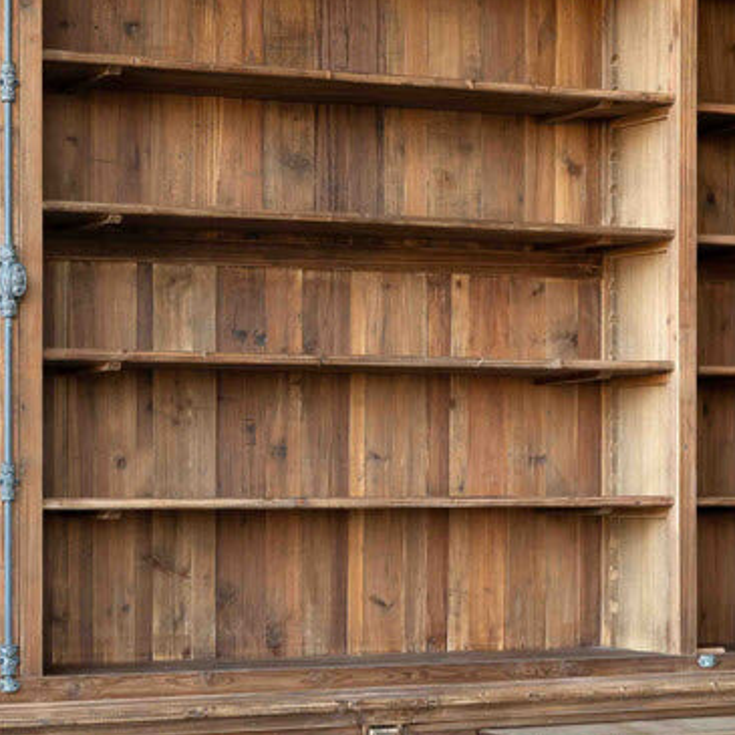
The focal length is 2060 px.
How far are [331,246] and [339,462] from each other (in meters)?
0.54

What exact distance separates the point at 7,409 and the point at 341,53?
1325 millimetres

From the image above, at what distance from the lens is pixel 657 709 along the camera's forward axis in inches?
201

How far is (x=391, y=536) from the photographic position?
5.28 meters

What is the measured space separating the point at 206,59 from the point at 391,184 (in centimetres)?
57

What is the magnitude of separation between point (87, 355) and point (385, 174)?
3.38ft

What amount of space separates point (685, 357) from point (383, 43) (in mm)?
1102

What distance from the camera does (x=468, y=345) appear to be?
536 cm

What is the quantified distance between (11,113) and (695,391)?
1.83 meters

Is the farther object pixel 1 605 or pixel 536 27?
pixel 536 27

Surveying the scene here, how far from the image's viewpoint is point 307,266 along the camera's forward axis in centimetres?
522

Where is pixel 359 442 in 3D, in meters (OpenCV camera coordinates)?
(-0.02, 0.19, 5.25)

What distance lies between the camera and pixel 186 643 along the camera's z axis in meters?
5.04

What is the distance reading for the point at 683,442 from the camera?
518 centimetres

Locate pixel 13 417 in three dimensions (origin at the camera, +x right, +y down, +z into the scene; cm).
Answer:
(-78, 11, 457)

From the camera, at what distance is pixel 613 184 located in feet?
18.0

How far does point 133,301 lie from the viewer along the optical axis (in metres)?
5.03

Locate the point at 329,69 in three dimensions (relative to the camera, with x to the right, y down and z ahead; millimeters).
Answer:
(-94, -731, 5119)

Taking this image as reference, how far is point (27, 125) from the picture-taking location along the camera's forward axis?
15.1 ft
